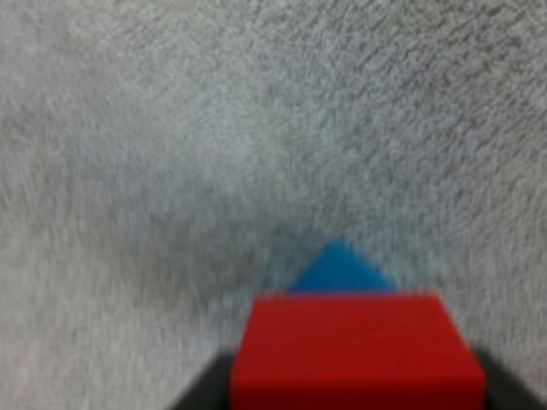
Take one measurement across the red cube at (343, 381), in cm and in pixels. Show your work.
True span ~ 4.2 cm
Edges: (231, 381), (484, 381)
Apparent span = 484 - 231 = 253 px
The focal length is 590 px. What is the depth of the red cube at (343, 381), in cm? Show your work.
Depth = focal length * true span / apparent span = 590 * 4.2 / 253 = 9.8 cm
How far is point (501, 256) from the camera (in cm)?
18.2
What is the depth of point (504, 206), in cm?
18.1
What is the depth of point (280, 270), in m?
0.186
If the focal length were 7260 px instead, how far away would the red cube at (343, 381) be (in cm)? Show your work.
Depth = focal length * true span / apparent span = 7260 * 4.2 / 253 = 120.5 cm
